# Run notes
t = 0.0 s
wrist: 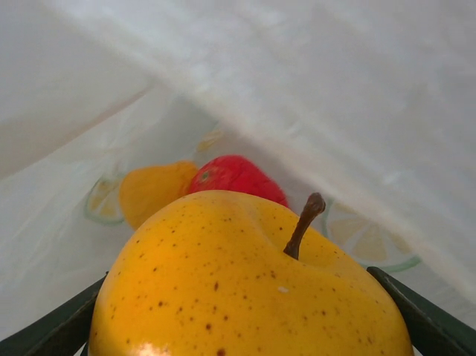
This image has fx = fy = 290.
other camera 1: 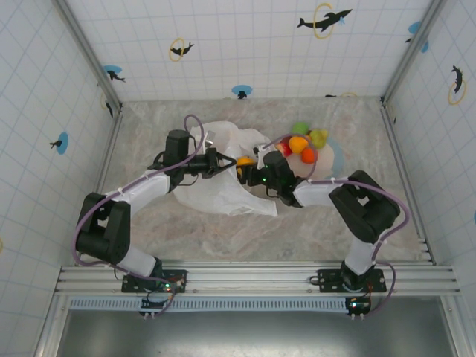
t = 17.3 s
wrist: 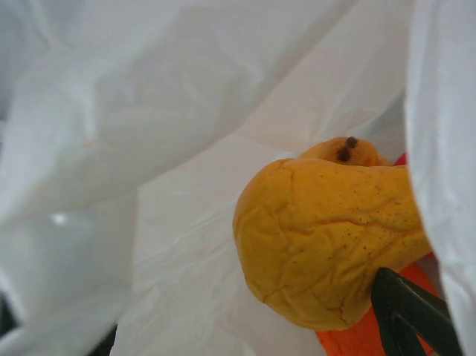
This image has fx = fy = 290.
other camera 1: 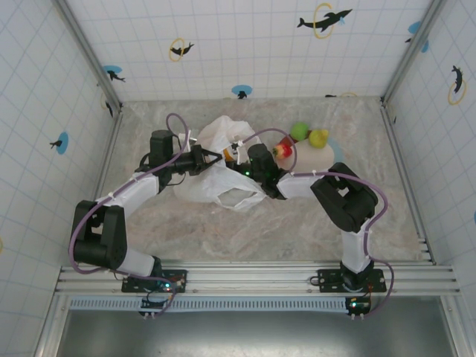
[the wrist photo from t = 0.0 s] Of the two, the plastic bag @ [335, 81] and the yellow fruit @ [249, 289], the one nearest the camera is the yellow fruit.
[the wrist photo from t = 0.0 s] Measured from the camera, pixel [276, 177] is 22 cm away.
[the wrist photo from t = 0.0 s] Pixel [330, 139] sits 22 cm from the camera.
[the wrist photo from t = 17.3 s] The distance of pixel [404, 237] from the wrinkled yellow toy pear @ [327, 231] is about 3 cm.
